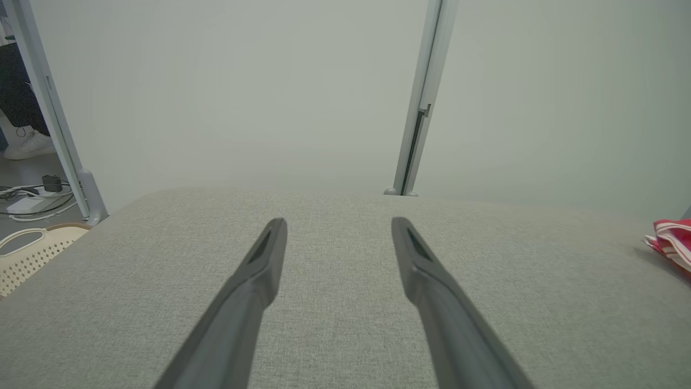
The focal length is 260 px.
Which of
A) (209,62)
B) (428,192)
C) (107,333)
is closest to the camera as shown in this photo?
(107,333)

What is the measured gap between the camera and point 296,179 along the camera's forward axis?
843 millimetres

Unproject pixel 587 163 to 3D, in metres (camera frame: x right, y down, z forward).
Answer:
(0.765, -0.134, 0.811)

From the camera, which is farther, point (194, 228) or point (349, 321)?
point (194, 228)

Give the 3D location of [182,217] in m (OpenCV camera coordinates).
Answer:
(-0.246, 0.017, 0.392)

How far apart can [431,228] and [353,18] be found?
56.1 cm

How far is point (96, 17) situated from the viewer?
24.16 inches

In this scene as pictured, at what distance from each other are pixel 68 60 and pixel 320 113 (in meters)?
0.692

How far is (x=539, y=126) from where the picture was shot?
75.5 centimetres

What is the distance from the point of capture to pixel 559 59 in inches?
26.36

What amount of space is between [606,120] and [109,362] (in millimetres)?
1165

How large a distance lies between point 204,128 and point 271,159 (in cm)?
20.8

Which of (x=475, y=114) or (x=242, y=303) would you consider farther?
(x=475, y=114)

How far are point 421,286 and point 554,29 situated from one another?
88.8 cm

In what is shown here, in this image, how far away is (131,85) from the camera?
69.5 centimetres

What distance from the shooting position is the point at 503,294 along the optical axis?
0.964 ft

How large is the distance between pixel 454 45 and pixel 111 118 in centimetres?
97.0

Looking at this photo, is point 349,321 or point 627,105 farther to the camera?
point 627,105

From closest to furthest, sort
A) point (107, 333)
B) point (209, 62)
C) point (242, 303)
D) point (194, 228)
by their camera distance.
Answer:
point (242, 303) < point (107, 333) < point (194, 228) < point (209, 62)

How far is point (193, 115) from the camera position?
74.2cm

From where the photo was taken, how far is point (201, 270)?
29.2 centimetres

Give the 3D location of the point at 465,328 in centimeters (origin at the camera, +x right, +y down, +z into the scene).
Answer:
(2.8, 2.9, 6.1)

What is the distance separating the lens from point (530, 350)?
0.239 meters
